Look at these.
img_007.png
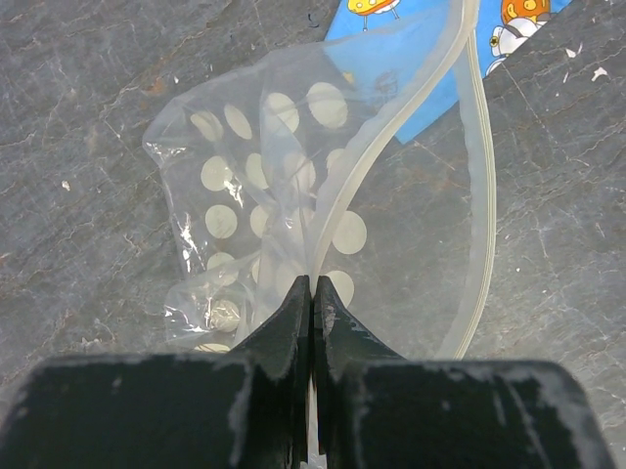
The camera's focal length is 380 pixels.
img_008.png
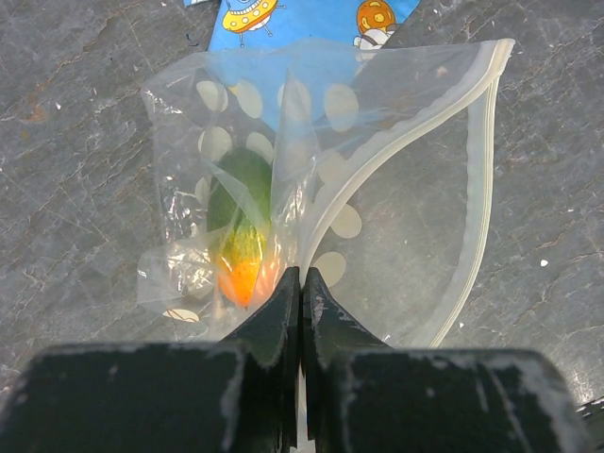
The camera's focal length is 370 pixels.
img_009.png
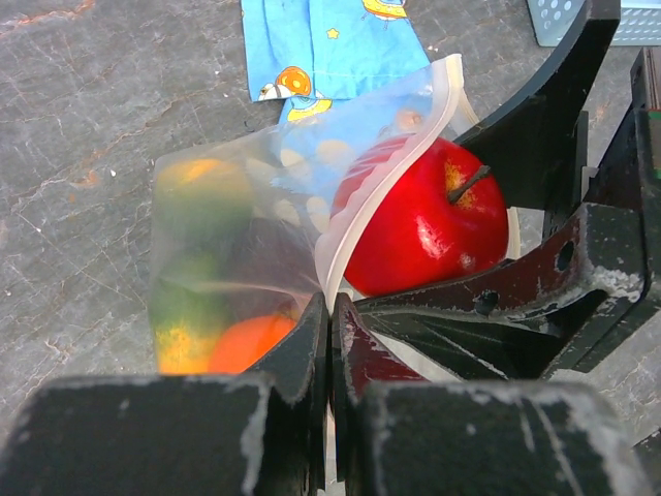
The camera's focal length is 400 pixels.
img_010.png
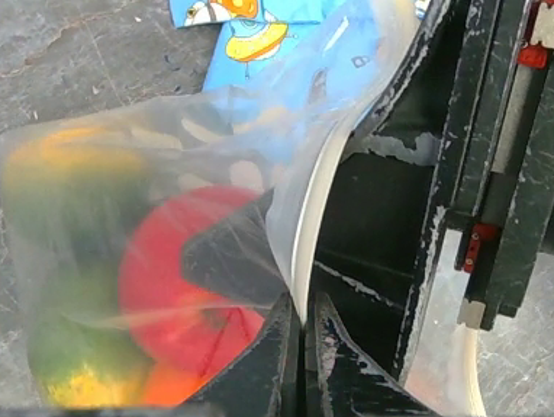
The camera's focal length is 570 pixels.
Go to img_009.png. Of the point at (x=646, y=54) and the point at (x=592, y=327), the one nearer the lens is the point at (x=592, y=327).
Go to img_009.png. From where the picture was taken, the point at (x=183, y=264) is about 0.334 meters away.
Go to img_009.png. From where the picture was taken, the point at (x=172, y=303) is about 0.327 meters away.
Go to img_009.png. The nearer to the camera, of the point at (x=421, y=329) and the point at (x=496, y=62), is the point at (x=421, y=329).
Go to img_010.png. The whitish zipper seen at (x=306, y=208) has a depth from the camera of 0.133 meters.
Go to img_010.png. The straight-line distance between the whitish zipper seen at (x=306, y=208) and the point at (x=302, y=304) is 0.022 meters.
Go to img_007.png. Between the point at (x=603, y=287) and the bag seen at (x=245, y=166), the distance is 0.299 meters.
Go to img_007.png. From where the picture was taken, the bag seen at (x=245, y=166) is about 0.326 meters away.
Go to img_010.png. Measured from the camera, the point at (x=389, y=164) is 0.134 meters away.
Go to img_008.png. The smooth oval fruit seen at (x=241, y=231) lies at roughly 0.313 meters from the camera.
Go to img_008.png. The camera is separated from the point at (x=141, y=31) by 0.307 meters.
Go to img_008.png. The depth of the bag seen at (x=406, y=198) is 0.332 meters.
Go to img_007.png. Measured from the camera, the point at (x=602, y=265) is 0.286 meters away.
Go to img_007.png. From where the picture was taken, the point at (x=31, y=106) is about 0.348 meters away.
